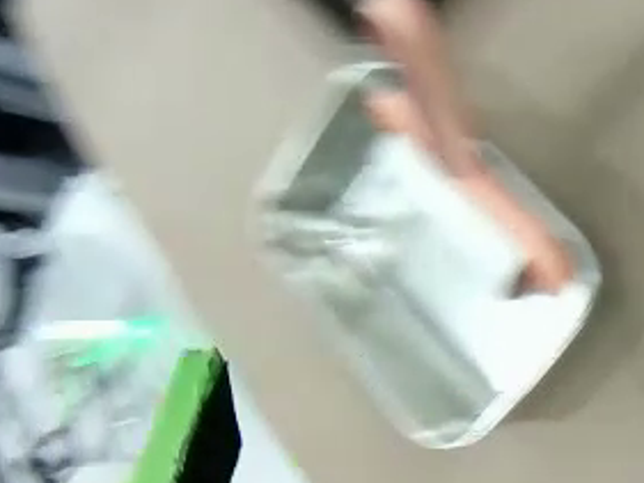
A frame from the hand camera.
Tell me how far into the scene pixel [342, 289] sits, measured from the camera. Measure in millimeters.
463 mm
Distance of pixel [239, 14] from the lens? Measure in millimeters.
588 mm
What distance is there between pixel [177, 337] and pixel [3, 429]? Measure in millimeters.
407 mm
